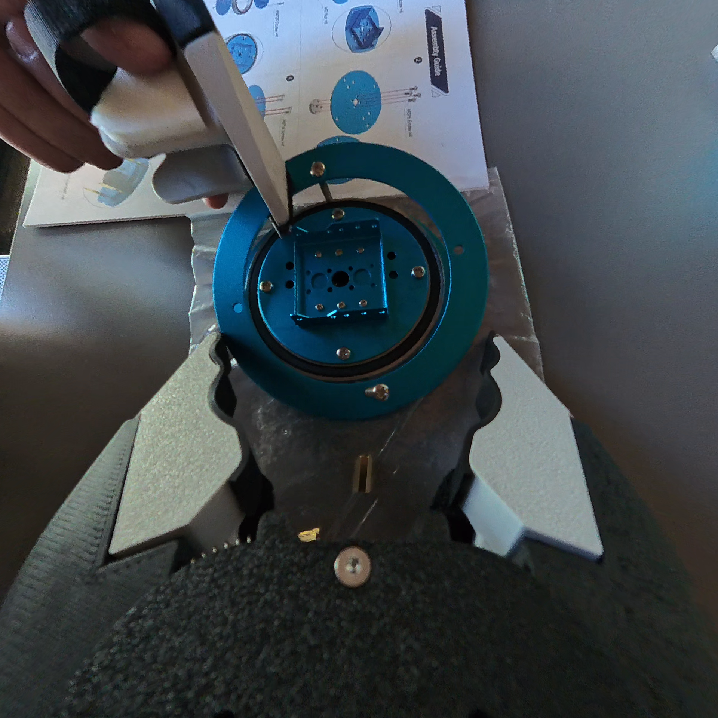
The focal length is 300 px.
Seen from the camera, of the square blue bracket at 340,272 and the printed instruction sheet at 369,77 the further one is the printed instruction sheet.
Between the brass standoff at 363,472 and the grey table at 602,194, the greater distance from the camera belongs to the grey table.
Of the two, the spot at 177,313 and the spot at 222,48, the farther is the spot at 177,313.
The spot at 560,46 and the spot at 163,673 differ in depth, and the closer of them is the spot at 163,673.
Looking at the spot at 231,68 and the spot at 32,368, what sits nearer the lens is the spot at 231,68.
The spot at 25,280 sits 18.4cm from the camera.
From the brass standoff at 363,472 to the printed instruction sheet at 369,77 it is 24.1cm.
